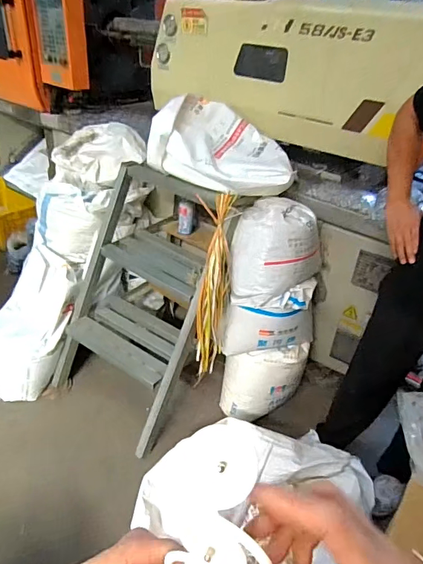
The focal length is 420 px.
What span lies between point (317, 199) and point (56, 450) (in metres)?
1.32

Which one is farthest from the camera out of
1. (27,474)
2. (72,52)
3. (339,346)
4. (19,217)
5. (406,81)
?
(19,217)

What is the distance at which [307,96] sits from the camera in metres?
1.53

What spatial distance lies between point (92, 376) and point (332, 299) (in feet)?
3.39

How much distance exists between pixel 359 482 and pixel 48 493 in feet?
3.38

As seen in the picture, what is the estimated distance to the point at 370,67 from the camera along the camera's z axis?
4.432ft

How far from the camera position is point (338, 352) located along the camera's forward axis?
5.625 ft

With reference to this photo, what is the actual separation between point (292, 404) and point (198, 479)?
725 mm

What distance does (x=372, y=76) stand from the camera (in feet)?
4.47

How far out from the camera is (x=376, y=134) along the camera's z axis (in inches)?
56.65

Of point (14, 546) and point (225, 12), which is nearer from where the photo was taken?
point (14, 546)

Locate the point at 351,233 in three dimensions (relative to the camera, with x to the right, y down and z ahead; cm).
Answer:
(49.9, -17.1, 150.6)

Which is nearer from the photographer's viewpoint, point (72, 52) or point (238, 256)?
point (238, 256)

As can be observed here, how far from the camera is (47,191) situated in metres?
1.80

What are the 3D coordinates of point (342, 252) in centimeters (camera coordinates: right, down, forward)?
(48.4, -10.8, 156.2)

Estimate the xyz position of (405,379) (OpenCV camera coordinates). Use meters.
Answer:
(0.651, 0.327, 1.414)

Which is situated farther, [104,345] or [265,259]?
[104,345]

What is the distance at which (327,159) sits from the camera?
171.5cm

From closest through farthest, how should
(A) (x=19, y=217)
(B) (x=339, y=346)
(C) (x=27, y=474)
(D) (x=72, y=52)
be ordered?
1. (C) (x=27, y=474)
2. (B) (x=339, y=346)
3. (D) (x=72, y=52)
4. (A) (x=19, y=217)

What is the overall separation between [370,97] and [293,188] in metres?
0.41

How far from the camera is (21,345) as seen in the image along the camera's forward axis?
1.66m

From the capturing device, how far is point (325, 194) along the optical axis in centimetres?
153.9

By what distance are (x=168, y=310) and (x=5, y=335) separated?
75.4 centimetres
